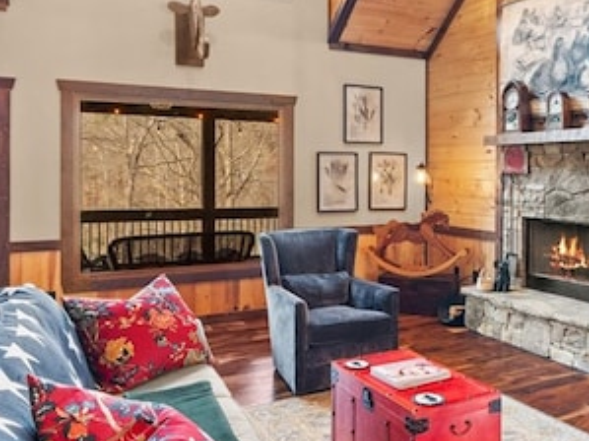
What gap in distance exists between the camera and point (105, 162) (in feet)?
20.1

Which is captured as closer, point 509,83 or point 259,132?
point 509,83

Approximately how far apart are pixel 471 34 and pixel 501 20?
1.98 feet

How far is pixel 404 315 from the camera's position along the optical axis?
229 inches

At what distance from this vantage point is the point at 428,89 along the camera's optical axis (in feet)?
21.7

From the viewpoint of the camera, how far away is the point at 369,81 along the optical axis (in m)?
6.37

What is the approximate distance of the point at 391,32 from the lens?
20.4 ft

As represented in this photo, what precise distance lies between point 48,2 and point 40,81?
63cm

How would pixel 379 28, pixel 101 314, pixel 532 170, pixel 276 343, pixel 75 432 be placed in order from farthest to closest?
1. pixel 379 28
2. pixel 532 170
3. pixel 276 343
4. pixel 101 314
5. pixel 75 432

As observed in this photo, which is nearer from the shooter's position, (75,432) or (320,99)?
(75,432)

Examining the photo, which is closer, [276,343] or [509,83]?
[276,343]

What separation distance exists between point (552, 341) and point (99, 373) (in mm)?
3018

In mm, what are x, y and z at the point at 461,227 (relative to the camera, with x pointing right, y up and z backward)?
(1691, -67, -6205)

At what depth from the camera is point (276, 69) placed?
5996 millimetres

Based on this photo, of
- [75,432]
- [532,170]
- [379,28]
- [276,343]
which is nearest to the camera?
[75,432]

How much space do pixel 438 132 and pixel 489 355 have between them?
275cm

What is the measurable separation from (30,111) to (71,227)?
3.15 ft

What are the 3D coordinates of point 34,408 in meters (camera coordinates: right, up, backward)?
(-0.53, -0.39, -1.44)

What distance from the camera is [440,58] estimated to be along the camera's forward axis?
6.44 metres

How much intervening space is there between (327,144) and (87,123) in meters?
2.18

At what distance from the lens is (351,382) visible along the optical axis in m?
2.78

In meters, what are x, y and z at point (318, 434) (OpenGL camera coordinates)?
(0.14, -1.09, -3.33)

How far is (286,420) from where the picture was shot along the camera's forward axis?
11.6 feet
